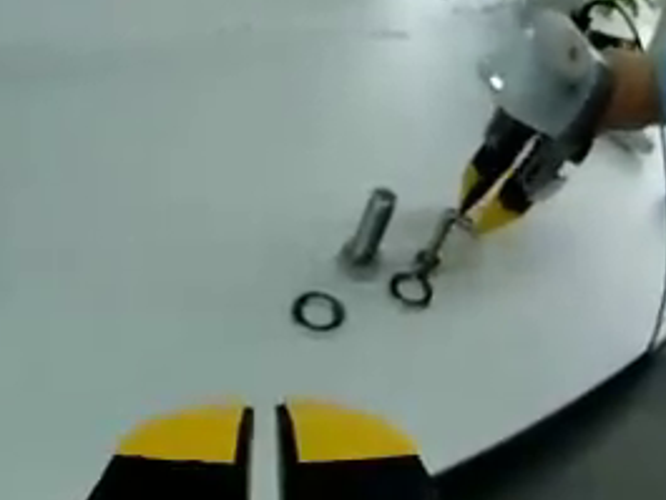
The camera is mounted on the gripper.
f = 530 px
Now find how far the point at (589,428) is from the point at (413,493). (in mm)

Around 322mm

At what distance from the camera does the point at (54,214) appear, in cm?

Around 36.0cm

